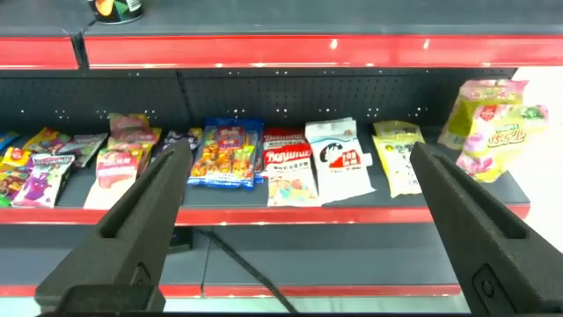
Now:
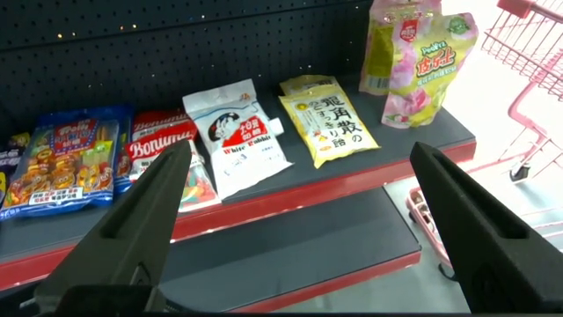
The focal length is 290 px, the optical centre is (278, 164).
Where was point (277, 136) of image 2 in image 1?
[367, 167]
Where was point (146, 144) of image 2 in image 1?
[277, 154]
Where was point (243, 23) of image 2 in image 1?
[359, 79]
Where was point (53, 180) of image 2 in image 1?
[218, 165]
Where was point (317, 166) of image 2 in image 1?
[392, 196]
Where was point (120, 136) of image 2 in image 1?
[257, 143]
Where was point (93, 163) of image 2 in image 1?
[242, 159]
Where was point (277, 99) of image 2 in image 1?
[371, 138]
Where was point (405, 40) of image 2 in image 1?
[483, 118]
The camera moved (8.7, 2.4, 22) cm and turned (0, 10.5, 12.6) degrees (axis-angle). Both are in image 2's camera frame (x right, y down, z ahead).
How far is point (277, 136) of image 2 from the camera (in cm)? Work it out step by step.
Same point in image 1: (367, 167)
Lens distortion: small
Corrected for the turn = (367, 167) rotated by (0, -10.5, -12.6) degrees = (310, 154)
Parallax in x = 310 - 277 = 33 px
Pixels from centre = 310 - 278 = 32 px
Depth = (focal length * move right - pixels from centre * move ahead) / parallax = (290 * 8.7 - 32 * 22) / 33 = (2523 - 704) / 33 = 1819 / 33 = 55.1 cm
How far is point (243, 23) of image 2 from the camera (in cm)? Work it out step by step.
Same point in image 1: (359, 79)
Lens distortion: small
Corrected for the turn = (359, 79) rotated by (0, -10.5, -12.6) degrees = (285, 72)
Parallax in y = 72 - 23 = 49 px
Pixels from centre = 72 - 164 = -92 px
Depth = (focal length * move down - pixels from centre * move ahead) / parallax = (290 * 2.4 - (-92) * 22) / 49 = (696 - (-2024)) / 49 = 2720 / 49 = 55.5 cm
